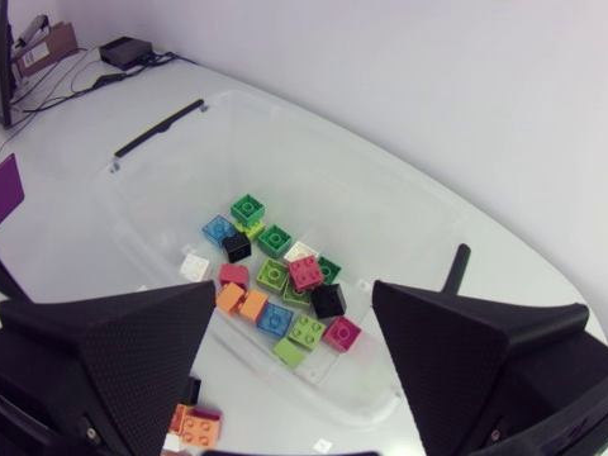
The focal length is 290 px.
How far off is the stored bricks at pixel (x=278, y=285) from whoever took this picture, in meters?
About 0.335 meters

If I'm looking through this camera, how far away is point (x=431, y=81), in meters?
About 0.389 meters

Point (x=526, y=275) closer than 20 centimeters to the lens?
No

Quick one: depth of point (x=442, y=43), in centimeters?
About 33.3 centimeters

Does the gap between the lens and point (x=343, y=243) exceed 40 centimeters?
No

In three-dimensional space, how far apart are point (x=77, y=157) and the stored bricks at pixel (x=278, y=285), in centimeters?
About 49.0 centimeters

